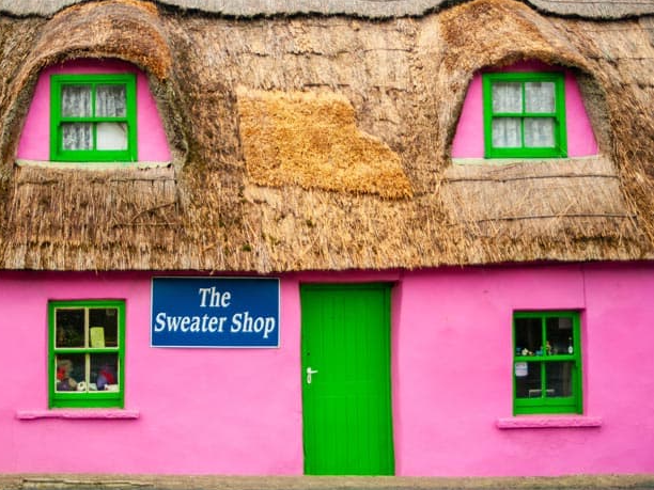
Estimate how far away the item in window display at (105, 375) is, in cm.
1296.1
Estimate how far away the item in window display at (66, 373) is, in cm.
1296.9
